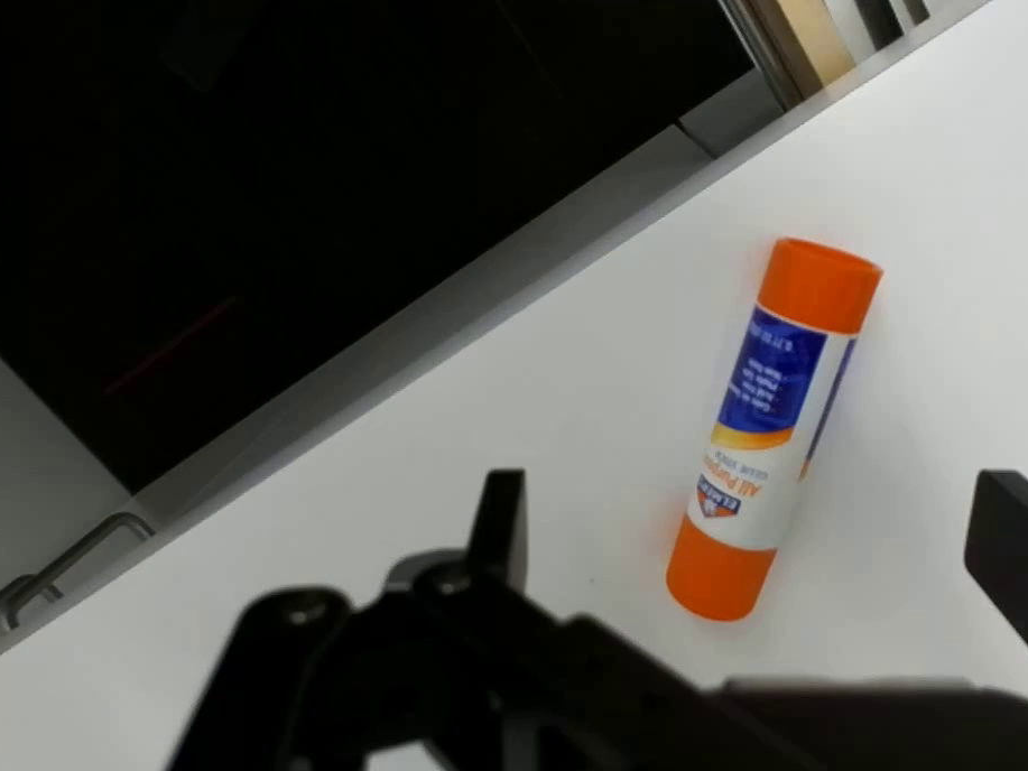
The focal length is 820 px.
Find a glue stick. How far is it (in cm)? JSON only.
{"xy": [770, 436], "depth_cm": 19.9}
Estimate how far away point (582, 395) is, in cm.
22.8
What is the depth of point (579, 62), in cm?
98.7
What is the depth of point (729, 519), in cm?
20.8
